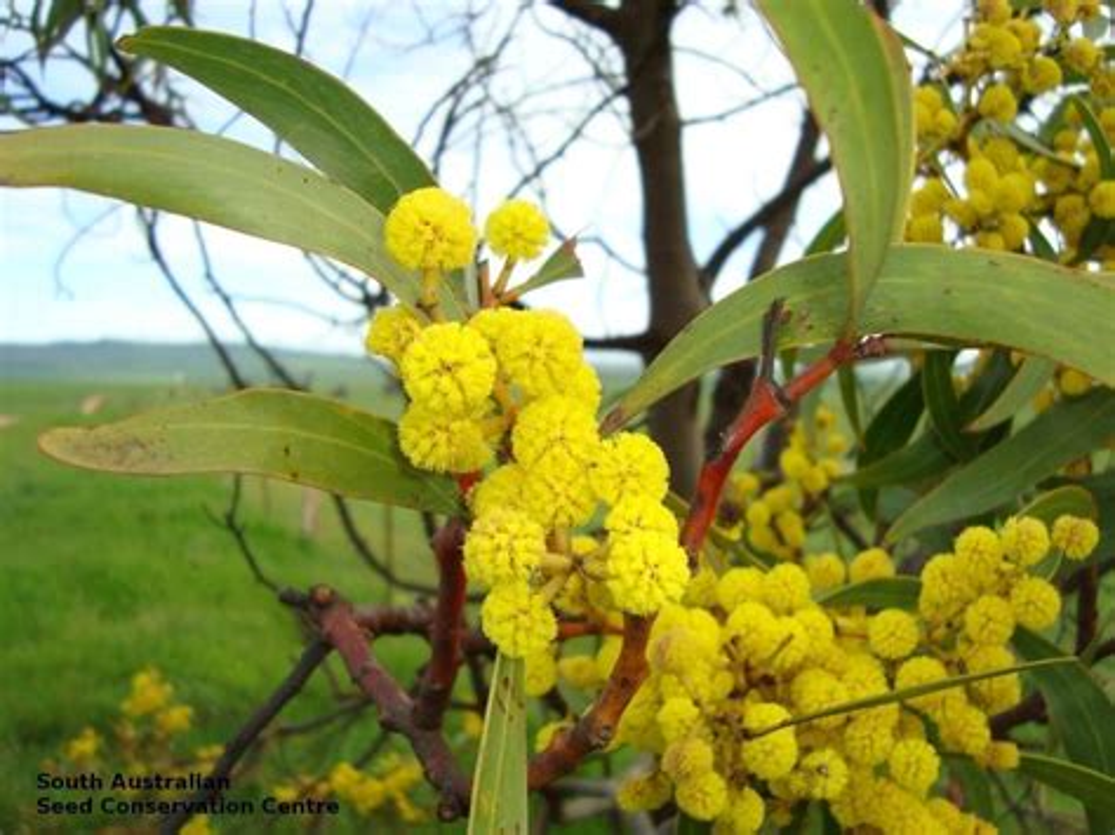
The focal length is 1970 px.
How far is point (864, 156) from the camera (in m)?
0.210
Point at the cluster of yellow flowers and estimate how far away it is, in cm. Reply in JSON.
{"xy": [528, 443], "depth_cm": 20.5}
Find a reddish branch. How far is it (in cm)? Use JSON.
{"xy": [692, 542], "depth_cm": 21.7}
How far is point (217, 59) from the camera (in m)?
0.229
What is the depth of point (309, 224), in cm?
21.7
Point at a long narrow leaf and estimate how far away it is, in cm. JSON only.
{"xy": [295, 107], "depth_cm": 23.2}
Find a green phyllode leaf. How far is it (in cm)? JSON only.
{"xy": [262, 445], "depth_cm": 21.2}
